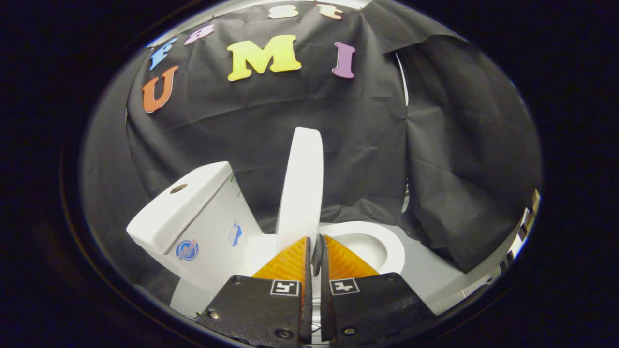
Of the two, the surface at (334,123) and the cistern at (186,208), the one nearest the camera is the cistern at (186,208).
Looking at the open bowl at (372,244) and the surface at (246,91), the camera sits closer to the open bowl at (372,244).
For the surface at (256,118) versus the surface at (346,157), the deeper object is the surface at (346,157).
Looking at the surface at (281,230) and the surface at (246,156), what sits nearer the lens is the surface at (281,230).
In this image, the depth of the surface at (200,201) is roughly 23.8 centimetres.
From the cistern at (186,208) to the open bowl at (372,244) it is 53.9 centimetres.
